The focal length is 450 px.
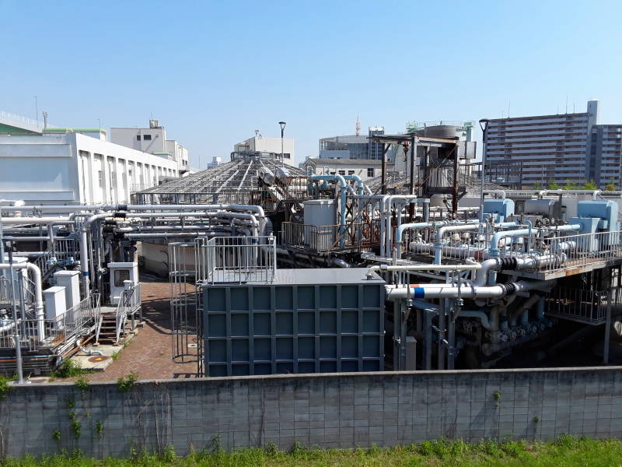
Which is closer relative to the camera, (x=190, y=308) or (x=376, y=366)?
(x=376, y=366)

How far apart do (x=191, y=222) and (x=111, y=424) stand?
45.7 ft

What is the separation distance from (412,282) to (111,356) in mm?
9944

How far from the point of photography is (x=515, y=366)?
1443 centimetres

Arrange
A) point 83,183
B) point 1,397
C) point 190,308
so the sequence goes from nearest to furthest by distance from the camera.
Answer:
point 1,397 < point 190,308 < point 83,183

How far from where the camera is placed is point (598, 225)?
15.5m

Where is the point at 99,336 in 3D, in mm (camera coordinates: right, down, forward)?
(-7387, 3592, 15766)

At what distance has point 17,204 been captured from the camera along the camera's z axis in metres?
21.2

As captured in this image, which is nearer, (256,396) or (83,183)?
(256,396)

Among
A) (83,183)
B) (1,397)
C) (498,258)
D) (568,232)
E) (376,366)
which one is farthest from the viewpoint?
(83,183)

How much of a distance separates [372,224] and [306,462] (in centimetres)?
1106

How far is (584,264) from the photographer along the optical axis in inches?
527

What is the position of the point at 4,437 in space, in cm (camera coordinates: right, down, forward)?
(-566, 377, 834)

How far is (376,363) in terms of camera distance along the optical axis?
33.1ft

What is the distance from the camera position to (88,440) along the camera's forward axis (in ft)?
27.8

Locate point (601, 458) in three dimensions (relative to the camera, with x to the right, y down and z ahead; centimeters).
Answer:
(535, 413, 834)

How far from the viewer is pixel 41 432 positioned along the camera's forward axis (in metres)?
8.41

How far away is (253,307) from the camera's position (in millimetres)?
9766

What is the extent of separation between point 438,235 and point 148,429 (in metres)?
9.28

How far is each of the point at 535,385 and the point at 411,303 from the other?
10.9 ft

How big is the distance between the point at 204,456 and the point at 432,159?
17099 millimetres

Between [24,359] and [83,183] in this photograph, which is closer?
[24,359]

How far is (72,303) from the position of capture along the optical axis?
595 inches
